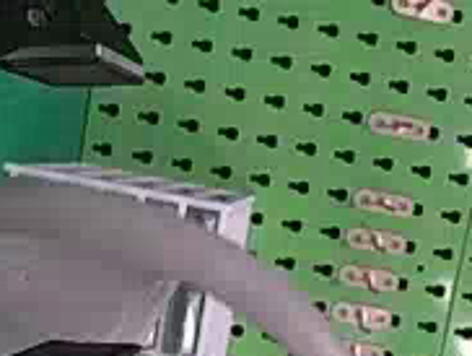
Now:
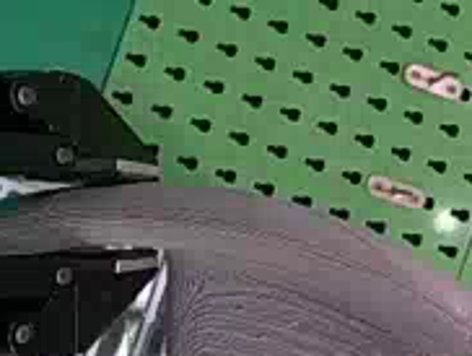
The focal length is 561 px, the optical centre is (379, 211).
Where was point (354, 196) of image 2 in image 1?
[356, 136]
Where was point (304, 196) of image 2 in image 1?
[307, 143]
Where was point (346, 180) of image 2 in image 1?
[347, 121]
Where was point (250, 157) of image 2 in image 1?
[248, 114]
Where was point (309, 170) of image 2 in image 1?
[309, 116]
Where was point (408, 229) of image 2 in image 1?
[415, 162]
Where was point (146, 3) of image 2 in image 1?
out of view
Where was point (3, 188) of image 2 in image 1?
[13, 171]
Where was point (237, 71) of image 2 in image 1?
[222, 26]
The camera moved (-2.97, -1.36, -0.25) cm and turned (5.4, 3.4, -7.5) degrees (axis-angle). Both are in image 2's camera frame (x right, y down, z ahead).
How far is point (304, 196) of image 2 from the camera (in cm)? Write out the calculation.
Match in image 1: (307, 143)
Lens distortion: small
Corrected for the turn = (307, 143) rotated by (-5.4, -3.4, 7.5) degrees = (280, 185)
Disparity in x = 280 - 304 = -24 px
Pixels from centre = 280 - 379 = -99 px
Depth = (focal length × move right - pixels from centre × move ahead) / disparity = (561 × (-2.97) - (-99) × (-0.25)) / (-24) = (-1666.17 - 24.75) / (-24) = -1690.92 / (-24) = 70.5 cm
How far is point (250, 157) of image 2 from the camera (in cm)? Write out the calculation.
Match in image 1: (248, 114)
Lens distortion: small
Corrected for the turn = (248, 114) rotated by (-5.4, -3.4, 7.5) degrees = (225, 148)
Disparity in x = 225 - 250 = -25 px
Pixels from centre = 225 - 379 = -154 px
Depth = (focal length × move right - pixels from centre × move ahead) / disparity = (561 × (-2.97) - (-154) × (-0.25)) / (-25) = (-1666.17 - 38.5) / (-25) = -1704.67 / (-25) = 68.2 cm
